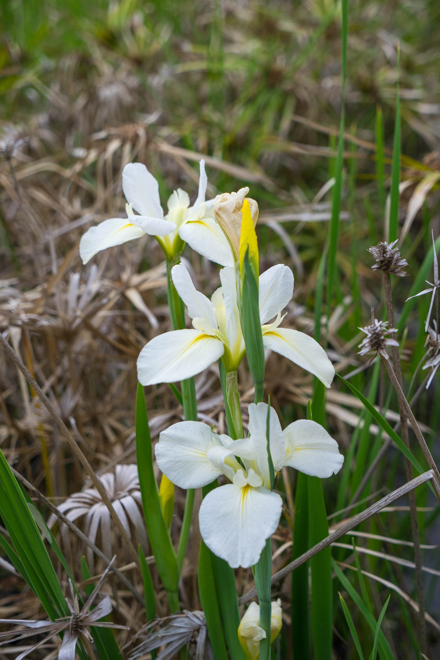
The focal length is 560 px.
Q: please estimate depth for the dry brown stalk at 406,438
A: Approximately 31.1cm
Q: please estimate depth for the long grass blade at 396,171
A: Approximately 35.5cm
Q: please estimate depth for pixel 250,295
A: Approximately 22.3cm
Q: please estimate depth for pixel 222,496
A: Approximately 22.3cm
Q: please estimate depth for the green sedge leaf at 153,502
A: Approximately 29.3cm
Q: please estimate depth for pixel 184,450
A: Approximately 24.1cm
